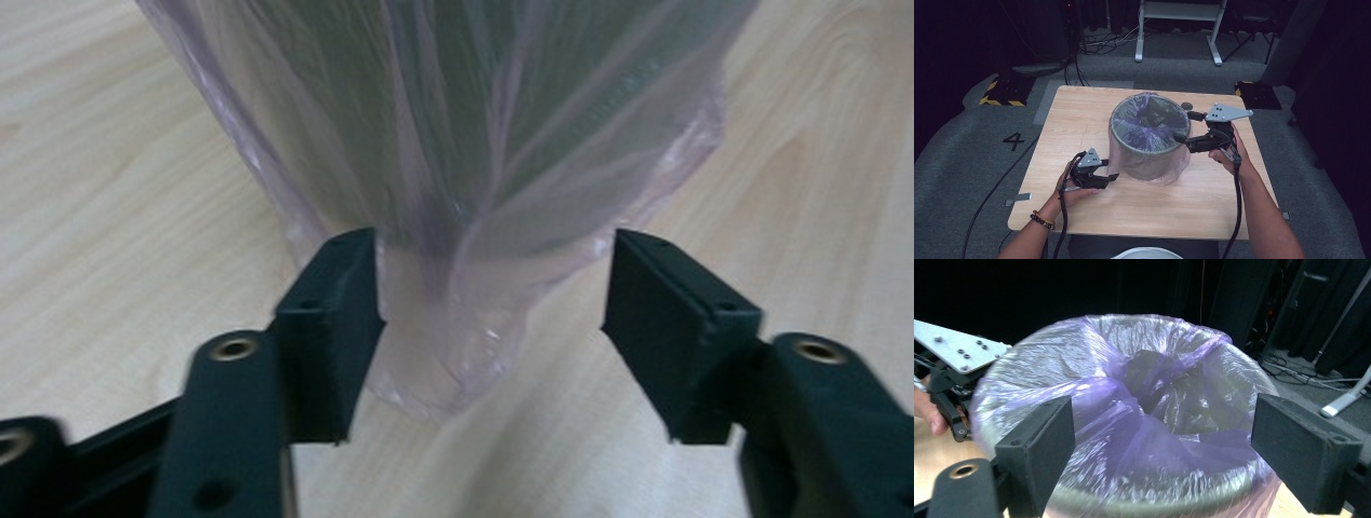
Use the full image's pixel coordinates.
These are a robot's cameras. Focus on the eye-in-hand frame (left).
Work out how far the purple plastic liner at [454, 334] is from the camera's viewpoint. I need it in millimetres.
roughly 147 millimetres
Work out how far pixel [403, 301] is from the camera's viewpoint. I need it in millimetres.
roughly 146 millimetres
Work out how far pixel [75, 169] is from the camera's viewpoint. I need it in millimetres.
roughly 198 millimetres
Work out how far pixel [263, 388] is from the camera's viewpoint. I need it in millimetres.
roughly 62 millimetres
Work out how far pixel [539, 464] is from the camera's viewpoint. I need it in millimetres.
roughly 132 millimetres
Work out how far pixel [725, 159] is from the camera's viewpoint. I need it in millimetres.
roughly 209 millimetres
